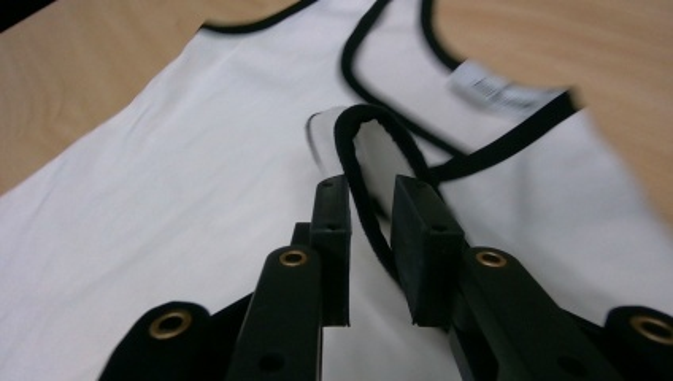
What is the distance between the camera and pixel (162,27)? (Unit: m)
approx. 0.270m
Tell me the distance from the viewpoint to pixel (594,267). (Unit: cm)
approx. 11.6cm
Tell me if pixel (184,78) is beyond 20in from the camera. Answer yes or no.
no
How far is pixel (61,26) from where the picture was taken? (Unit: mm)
approx. 316mm
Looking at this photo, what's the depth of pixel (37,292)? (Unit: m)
approx. 0.160m
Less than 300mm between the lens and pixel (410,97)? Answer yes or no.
yes
